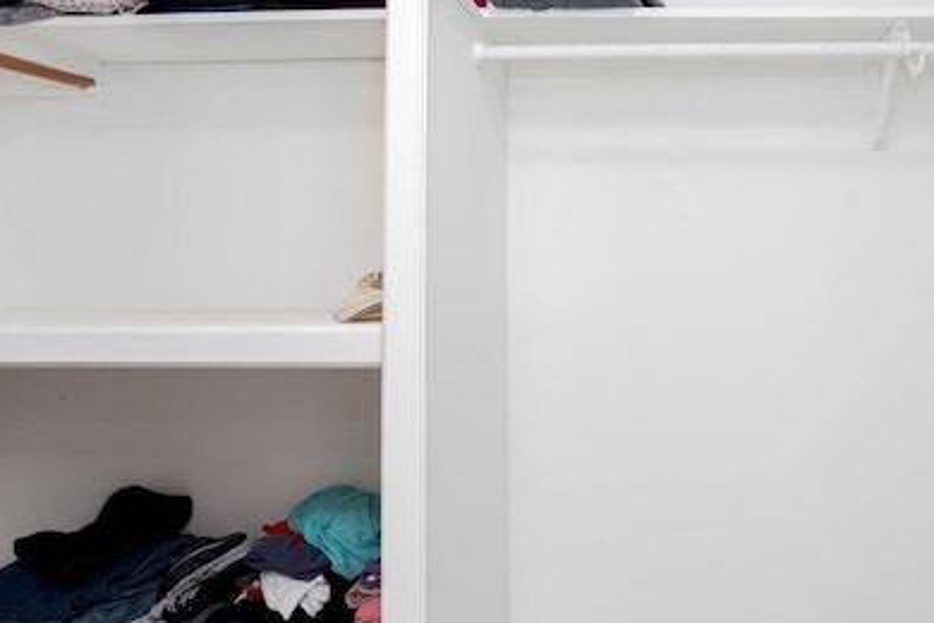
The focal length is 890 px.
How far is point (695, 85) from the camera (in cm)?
176.1
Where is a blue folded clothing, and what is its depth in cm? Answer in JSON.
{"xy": [80, 600], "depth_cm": 151.9}
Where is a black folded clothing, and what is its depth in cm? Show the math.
Location: (104, 535)
Edge pixels: (25, 566), (190, 499)
Apparent size = √((190 − 25)² + (566 − 499)²) = 178 px
True size ≈ 32.1 cm
Distance = focal length × true size ÷ apparent size = 890 × 32.1 ÷ 178 = 160.5 cm
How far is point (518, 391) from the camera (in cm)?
177.3
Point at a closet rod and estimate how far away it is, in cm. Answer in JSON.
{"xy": [793, 51], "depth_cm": 154.5}
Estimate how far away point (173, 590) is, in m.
1.538
